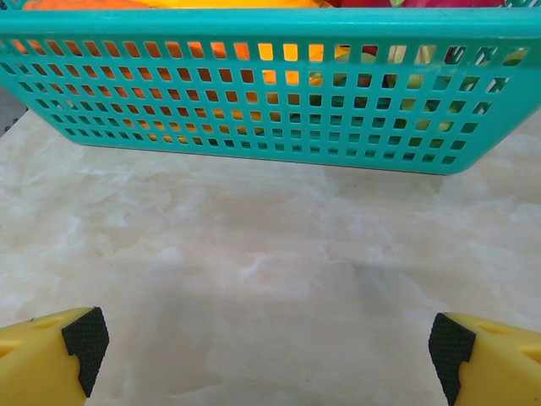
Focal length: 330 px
The distance from the spot at pixel <361, 85> to the teal basket at <270, 94> is 0.04 m.
From where the picture was taken, the teal basket at <270, 94> is about 0.16 m away.
The real-world distance between the spot at pixel <202, 375> and the spot at pixel <444, 330> is approximately 0.10 m.
The spot at pixel <488, 250> sits 0.17 m from the camera.
From the camera's viewpoint, the closer of the spot at pixel <330, 375> and the spot at pixel <444, 330> is the spot at pixel <444, 330>.
The distance of the spot at pixel <488, 250> from the spot at pixel <533, 295> is about 0.03 m.
Relative to the camera, the spot at pixel <361, 85> sits at a depth of 0.15 m.
